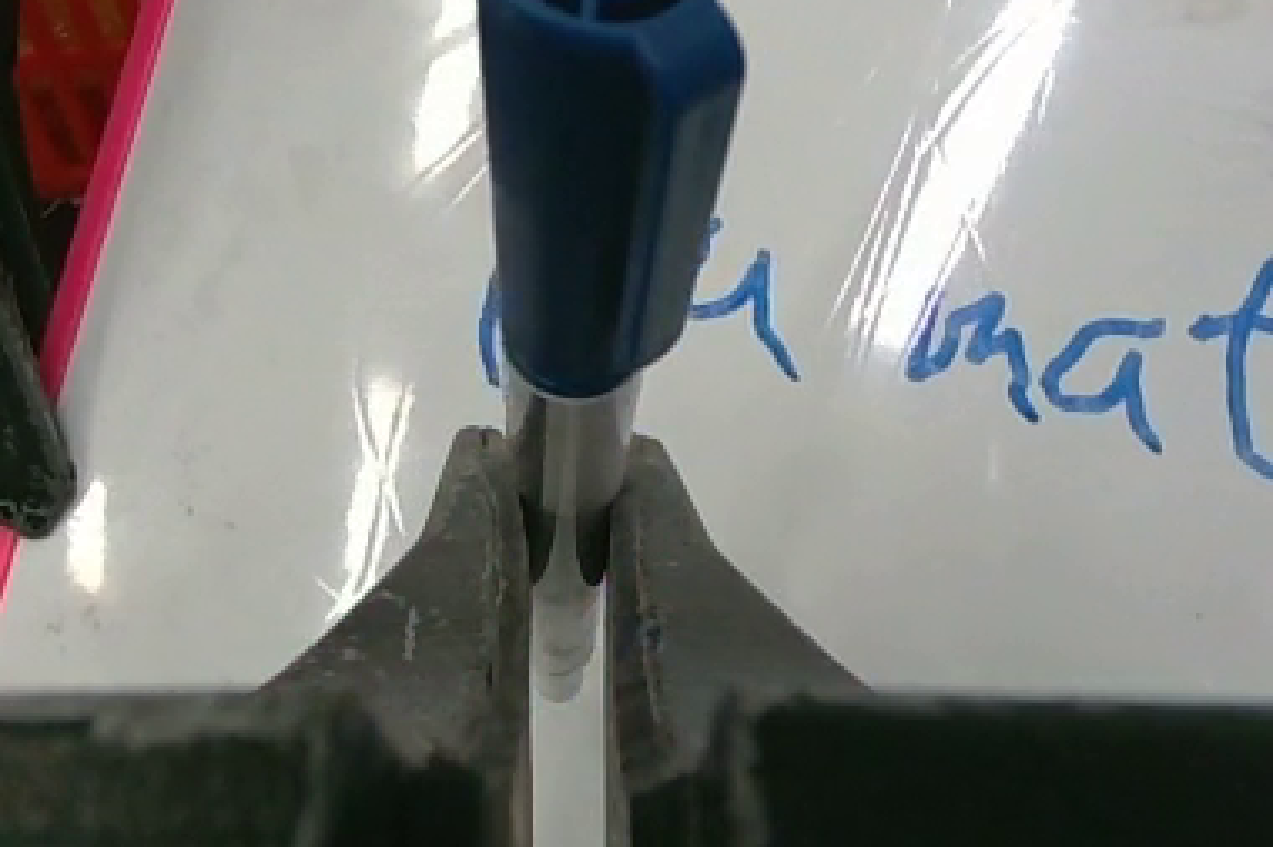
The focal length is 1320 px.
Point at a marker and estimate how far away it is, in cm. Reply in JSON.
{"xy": [604, 92], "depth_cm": 6.3}
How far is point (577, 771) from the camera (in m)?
0.209
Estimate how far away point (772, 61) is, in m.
0.223
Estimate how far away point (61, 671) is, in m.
0.227
